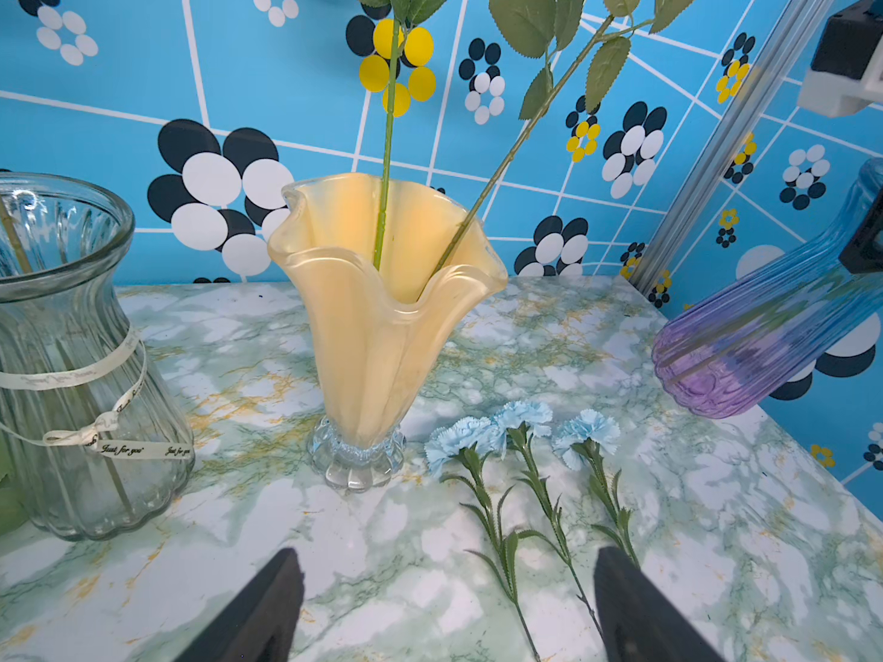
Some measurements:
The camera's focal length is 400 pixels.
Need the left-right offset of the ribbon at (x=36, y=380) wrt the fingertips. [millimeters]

Left 207 millimeters

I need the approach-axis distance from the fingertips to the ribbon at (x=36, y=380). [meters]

0.114 meters

